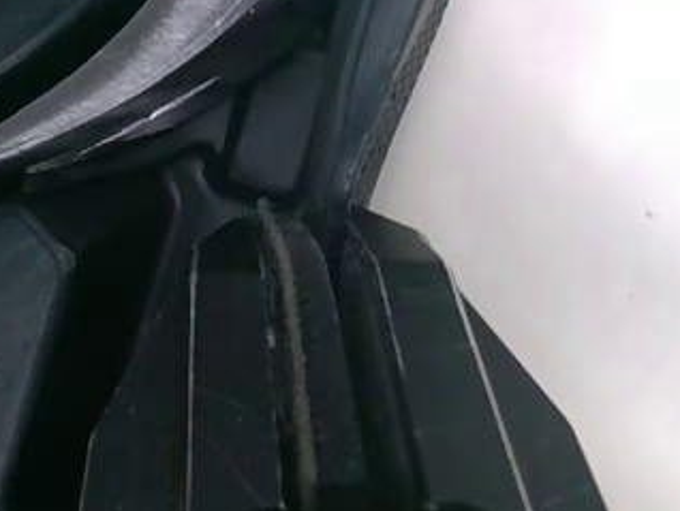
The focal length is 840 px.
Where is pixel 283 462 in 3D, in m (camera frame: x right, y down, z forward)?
(-0.004, 0.015, 0.062)

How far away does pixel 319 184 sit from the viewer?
3.45 inches

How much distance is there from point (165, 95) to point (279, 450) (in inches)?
1.84

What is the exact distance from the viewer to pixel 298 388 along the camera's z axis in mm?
67

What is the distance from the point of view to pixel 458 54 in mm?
105

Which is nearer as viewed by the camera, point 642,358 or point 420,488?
point 420,488

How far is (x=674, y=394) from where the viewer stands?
0.331 feet

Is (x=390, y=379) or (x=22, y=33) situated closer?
(x=390, y=379)

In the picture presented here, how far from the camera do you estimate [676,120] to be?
10.0 centimetres

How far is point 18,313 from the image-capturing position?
9.7 centimetres

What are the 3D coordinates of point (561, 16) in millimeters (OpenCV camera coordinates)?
(26, -28, 101)

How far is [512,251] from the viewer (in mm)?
104

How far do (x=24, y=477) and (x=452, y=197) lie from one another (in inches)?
2.43

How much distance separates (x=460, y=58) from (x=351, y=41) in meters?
0.024

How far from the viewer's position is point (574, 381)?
4.05 inches

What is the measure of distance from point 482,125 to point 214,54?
3.4 centimetres

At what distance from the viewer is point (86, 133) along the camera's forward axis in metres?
0.093

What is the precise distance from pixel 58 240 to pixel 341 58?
0.129ft

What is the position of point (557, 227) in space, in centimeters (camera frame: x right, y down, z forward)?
(2.5, -0.3, 10.3)

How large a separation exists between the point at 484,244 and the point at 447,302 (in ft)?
0.107
